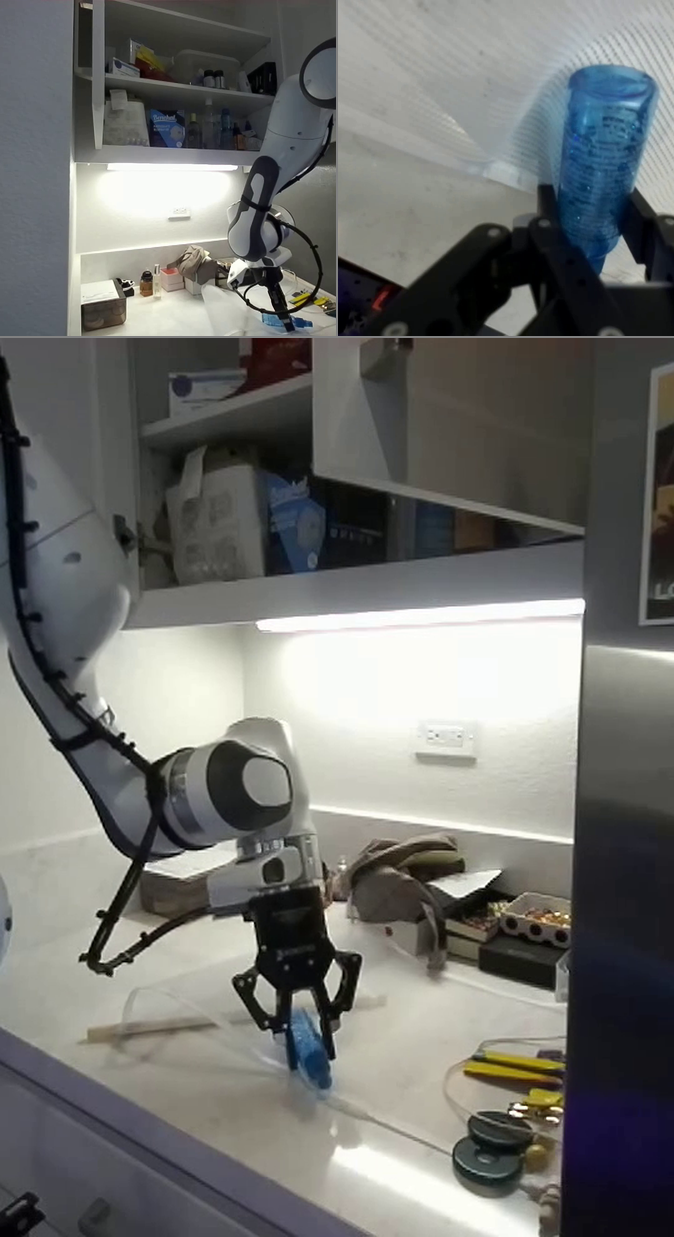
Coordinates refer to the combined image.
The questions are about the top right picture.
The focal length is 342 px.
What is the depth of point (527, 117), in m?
0.15
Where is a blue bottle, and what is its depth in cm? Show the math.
Pixel: (603, 157)
Endpoints: (561, 156), (635, 175)
Size in pixels = √((635 − 561)² + (175 − 156)²) = 76 px
Actual size ≈ 3.0 cm
Depth = focal length × actual size / size in pixels = 342 × 3.0 / 76 = 13.5 cm
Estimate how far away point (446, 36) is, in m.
0.12
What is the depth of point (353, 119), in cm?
13.9
